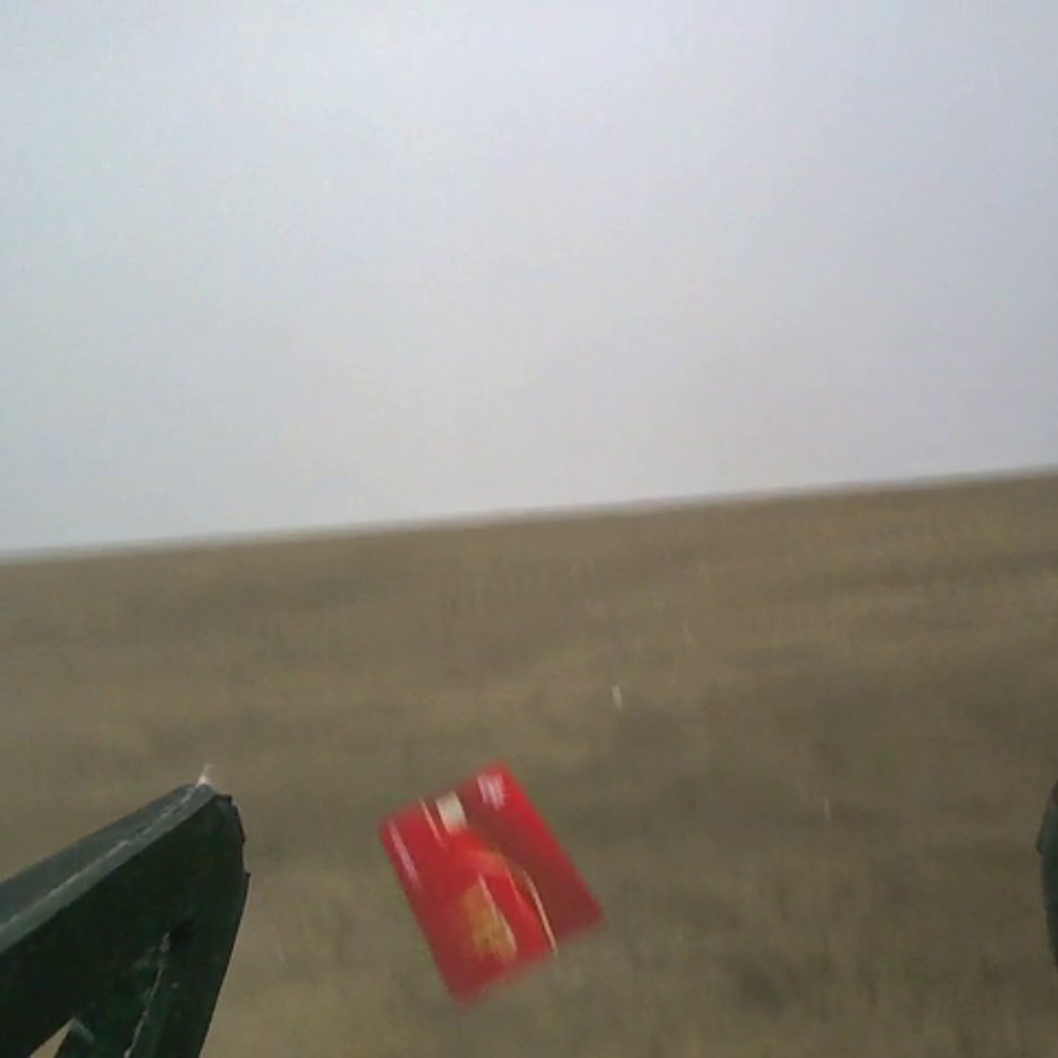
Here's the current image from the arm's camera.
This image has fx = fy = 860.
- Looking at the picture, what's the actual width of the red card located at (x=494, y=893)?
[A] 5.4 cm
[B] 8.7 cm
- A
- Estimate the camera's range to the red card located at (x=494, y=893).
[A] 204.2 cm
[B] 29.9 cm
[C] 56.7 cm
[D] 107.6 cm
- B
